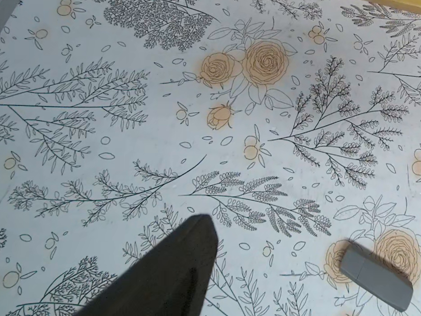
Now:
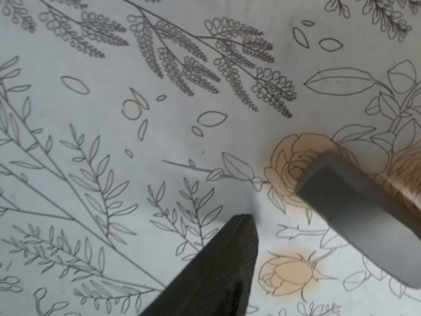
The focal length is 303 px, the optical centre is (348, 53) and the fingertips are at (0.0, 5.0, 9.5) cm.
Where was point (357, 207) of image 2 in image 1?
[368, 268]
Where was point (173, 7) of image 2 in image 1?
[282, 200]
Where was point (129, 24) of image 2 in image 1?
[266, 212]
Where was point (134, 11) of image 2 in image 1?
[268, 206]
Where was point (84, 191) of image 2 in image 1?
[244, 305]
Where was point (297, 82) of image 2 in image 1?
[330, 218]
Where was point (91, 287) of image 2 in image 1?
out of view
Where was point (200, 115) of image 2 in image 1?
[294, 245]
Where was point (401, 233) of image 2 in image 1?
[388, 276]
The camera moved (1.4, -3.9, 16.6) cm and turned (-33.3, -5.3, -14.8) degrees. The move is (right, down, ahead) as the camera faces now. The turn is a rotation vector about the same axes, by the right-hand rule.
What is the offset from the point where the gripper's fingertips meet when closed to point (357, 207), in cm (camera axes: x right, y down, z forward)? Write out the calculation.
Match in image 1: (368, 268)
Lens distortion: small, but non-square pixels can throw off triangulation
Depth by eye ≈ 9.2 cm
Right of the camera ≈ 0.3 cm
Down from the camera ≈ 4.4 cm
Offset = (right, down, depth) − fingertips = (0.3, 4.4, 9.2) − (0.0, 5.0, 9.5) = (0.3, -0.6, -0.3) cm
Between the fingers? yes
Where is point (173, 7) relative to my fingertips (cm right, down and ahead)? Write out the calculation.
Match in image 1: (282, 200)
Lens distortion: small
With the camera's turn undone = (282, 200) rotated by (33.3, 5.3, 14.8) degrees = (305, -1)
Shift in x = 305 − 173 = 132 px
Pixels from centre = 305 − 348 = -43 px
Depth = (focal length × move right − pixels from centre × move ahead) ÷ shift = (303 × 1.4 − (-43) × 16.6) ÷ 132 = (424.2 − (-713.8)) ÷ 132 = 1138 ÷ 132 = 8.6 cm
Right of the camera = (x − centre x) × depth ÷ focal length = (173 − 348) × 8.6 ÷ 303 = -5.0 cm
Down from the camera = (y − centre y) × depth ÷ focal length = (7 − 53) × 8.6 ÷ 303 = -1.3 cm
Offset = (right, down, depth) − fingertips = (-5.0, -1.3, 8.6) − (0.0, 5.0, 9.5) = (-5.0, -6.3, -0.9) cm
Between the fingers? no
